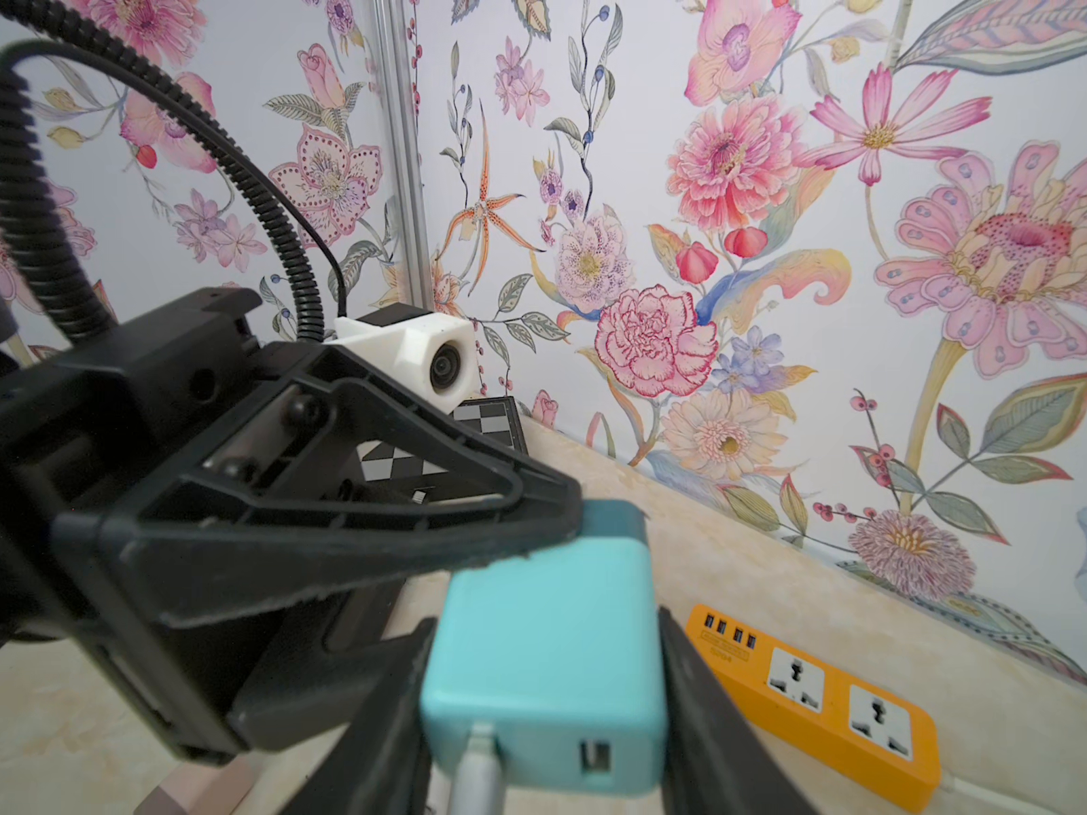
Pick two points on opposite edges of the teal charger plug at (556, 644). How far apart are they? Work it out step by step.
Real size ≈ 3.7 cm
Opposite edges: (435, 638), (660, 650)
Size in the image = sqrt((660 - 435)^2 + (650 - 638)^2) = 225 px
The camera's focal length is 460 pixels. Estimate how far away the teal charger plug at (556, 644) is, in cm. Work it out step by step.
Depth = focal length * real size / size in the image = 460 * 3.7 / 225 = 7.6 cm
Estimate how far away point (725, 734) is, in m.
0.061
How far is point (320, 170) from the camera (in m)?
0.645
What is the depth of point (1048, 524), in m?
0.360
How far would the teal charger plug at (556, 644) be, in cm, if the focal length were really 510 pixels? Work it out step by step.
Depth = focal length * real size / size in the image = 510 * 3.7 / 225 = 8.4 cm
